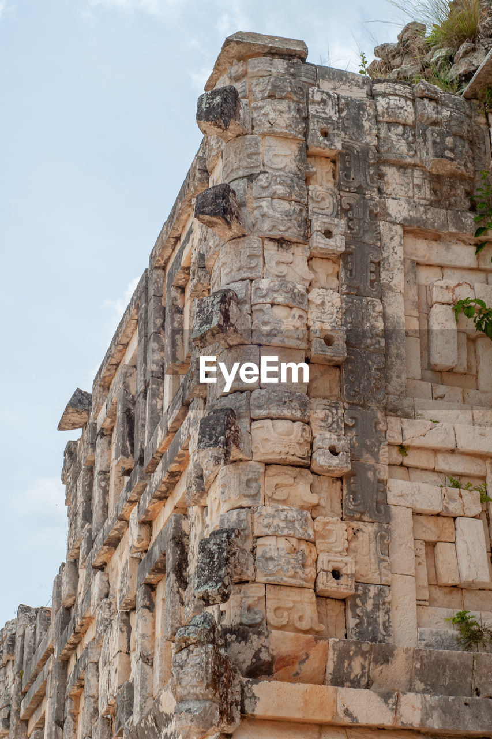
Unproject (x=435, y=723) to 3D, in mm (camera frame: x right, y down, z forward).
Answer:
(1184, 2205, 7199)

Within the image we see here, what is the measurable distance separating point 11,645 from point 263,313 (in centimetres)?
1171

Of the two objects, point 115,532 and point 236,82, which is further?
point 115,532

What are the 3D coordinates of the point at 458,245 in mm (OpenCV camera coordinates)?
(1675, -981, 9102)

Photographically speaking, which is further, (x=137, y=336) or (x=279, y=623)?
(x=137, y=336)

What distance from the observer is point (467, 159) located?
30.5 feet

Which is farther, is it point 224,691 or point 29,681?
point 29,681

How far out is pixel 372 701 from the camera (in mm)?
7168

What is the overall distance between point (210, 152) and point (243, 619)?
152 inches

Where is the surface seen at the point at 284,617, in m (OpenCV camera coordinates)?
(0.24, 1.56, 7.28)

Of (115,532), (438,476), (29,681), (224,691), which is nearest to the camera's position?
(224,691)

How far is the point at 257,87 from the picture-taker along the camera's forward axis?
8961 millimetres

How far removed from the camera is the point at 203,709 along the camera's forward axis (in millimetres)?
6746

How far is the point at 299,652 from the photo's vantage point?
720 cm

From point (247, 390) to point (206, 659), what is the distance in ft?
6.53

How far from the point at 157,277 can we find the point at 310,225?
3.28 meters

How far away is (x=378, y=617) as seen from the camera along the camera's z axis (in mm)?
7562

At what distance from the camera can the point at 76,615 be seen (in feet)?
43.7

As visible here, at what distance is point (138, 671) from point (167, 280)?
3766 millimetres

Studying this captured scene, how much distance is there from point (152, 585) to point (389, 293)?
3428mm

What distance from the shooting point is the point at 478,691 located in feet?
24.4

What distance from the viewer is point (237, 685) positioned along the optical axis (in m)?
6.93

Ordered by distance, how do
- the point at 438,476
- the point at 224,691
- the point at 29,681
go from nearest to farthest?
1. the point at 224,691
2. the point at 438,476
3. the point at 29,681
